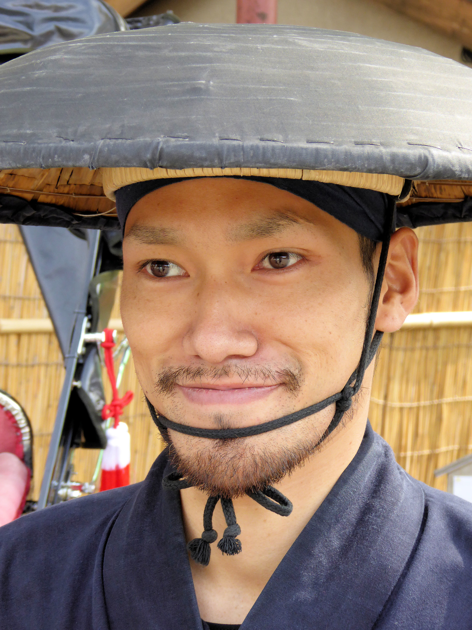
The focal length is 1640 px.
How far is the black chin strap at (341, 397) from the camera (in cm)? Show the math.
Edge pixels: (392, 200), (197, 561)
Physical span ≈ 23.7 cm
Span in pixels = √((392 − 197)² + (561 − 200)²) = 410 px
Depth = focal length × physical span ÷ span in pixels = 1640 × 23.7 ÷ 410 = 94.8 cm
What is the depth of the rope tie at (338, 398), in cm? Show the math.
Edge pixels: (396, 198), (196, 561)
Physical span ≈ 23.9 cm
Span in pixels = √((396 − 196)² + (561 − 198)²) = 414 px
Depth = focal length × physical span ÷ span in pixels = 1640 × 23.9 ÷ 414 = 94.7 cm
